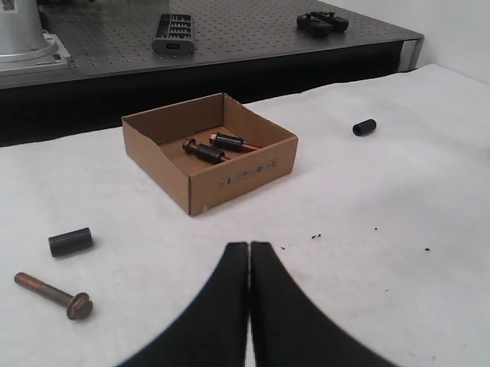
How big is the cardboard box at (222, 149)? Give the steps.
Actual size ~ 17.5 cm
Opposite edges: (143, 169), (291, 133)
Size in the image = sqrt((291 - 143)**2 + (169 - 133)**2) = 152 px
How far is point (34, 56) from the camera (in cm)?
52.6
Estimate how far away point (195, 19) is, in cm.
82.3
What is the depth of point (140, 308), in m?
0.288
